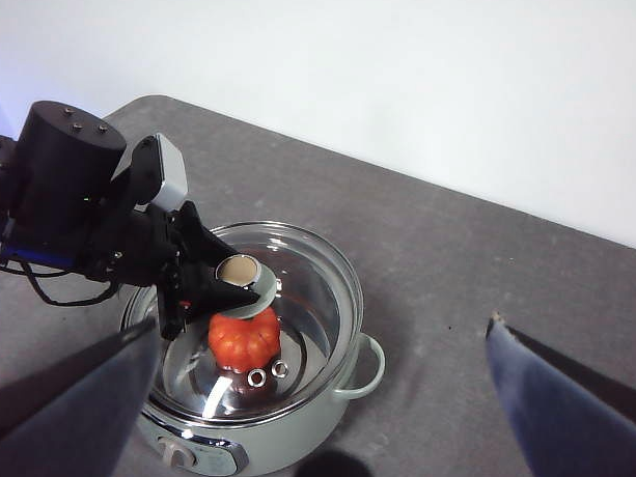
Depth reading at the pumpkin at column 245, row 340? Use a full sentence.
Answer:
The distance from the camera to the pumpkin at column 245, row 340 is 0.487 meters.
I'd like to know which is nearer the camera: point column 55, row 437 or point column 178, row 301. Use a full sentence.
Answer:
The nearer to the camera, of point column 55, row 437 and point column 178, row 301, is point column 55, row 437.
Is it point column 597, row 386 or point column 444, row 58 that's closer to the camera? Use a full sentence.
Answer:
In the depth comparison of point column 597, row 386 and point column 444, row 58, the closer one is point column 597, row 386.
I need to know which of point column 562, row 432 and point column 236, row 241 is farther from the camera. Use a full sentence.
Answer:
Depth comparison of point column 562, row 432 and point column 236, row 241: the farther is point column 236, row 241.
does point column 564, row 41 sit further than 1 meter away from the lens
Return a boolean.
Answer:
False
